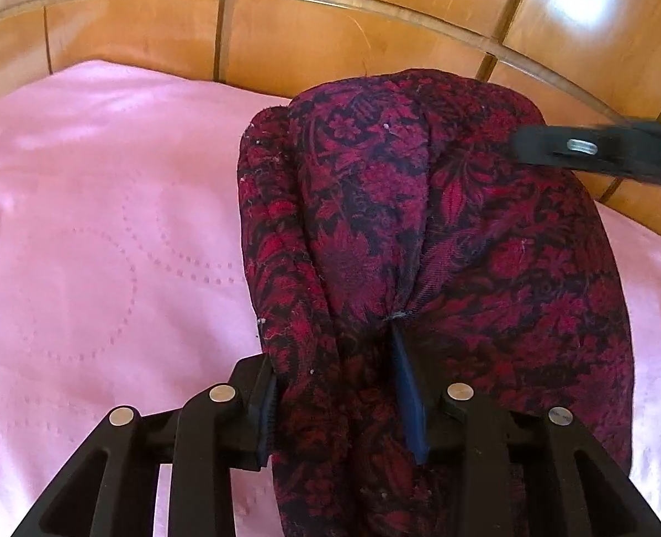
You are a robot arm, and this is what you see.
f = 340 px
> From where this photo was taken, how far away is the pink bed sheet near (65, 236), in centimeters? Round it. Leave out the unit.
21
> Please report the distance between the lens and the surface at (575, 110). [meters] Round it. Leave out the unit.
0.41
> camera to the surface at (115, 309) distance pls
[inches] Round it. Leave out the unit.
7
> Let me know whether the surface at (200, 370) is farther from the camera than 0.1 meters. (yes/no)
Yes.
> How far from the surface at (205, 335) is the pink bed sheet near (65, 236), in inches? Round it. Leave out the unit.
6
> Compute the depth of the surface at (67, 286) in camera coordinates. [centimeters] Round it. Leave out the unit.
19
